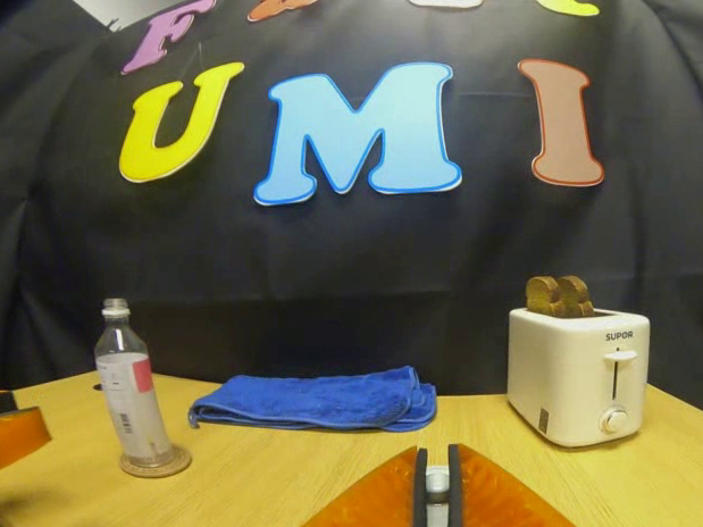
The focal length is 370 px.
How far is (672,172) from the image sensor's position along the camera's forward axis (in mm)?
466

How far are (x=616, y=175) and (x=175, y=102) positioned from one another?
932 mm

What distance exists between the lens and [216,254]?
0.634 metres

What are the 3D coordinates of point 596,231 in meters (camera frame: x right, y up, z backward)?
(0.419, 0.073, -0.525)

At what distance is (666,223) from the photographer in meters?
0.473

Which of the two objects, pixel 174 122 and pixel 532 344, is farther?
pixel 174 122

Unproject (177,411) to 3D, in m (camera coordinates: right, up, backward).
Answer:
(-0.295, -0.254, -0.494)

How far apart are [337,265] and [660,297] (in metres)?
0.577

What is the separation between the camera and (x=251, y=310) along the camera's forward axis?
24.44 inches

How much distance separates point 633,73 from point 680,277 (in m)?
0.535

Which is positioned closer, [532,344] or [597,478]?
[597,478]

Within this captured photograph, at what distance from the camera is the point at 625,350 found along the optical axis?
28.1 cm

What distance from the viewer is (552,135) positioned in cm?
55.1

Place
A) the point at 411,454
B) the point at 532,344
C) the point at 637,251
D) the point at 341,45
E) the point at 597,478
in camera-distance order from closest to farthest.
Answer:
the point at 411,454 < the point at 597,478 < the point at 532,344 < the point at 637,251 < the point at 341,45

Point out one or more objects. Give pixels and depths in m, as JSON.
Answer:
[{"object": "folded blue towel", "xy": [312, 400], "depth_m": 0.485}, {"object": "white toaster", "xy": [577, 374], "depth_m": 0.296}, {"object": "bottle", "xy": [131, 400], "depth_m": 0.297}]

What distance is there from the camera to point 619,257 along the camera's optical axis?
512 mm

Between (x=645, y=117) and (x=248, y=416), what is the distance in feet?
3.105

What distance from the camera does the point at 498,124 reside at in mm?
568
